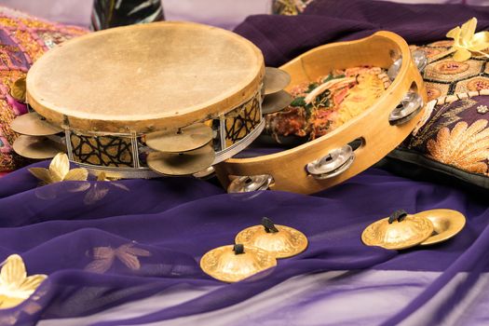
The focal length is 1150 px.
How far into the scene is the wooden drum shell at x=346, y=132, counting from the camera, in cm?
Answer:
104.3 centimetres
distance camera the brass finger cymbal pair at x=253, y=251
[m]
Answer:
0.961 metres
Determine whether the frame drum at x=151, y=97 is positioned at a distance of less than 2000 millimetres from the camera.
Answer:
yes
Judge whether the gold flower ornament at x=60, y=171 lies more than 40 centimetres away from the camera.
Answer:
yes
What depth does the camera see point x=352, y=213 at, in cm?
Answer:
105.4 centimetres
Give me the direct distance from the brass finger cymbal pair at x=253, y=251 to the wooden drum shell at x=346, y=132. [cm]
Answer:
15.6 centimetres
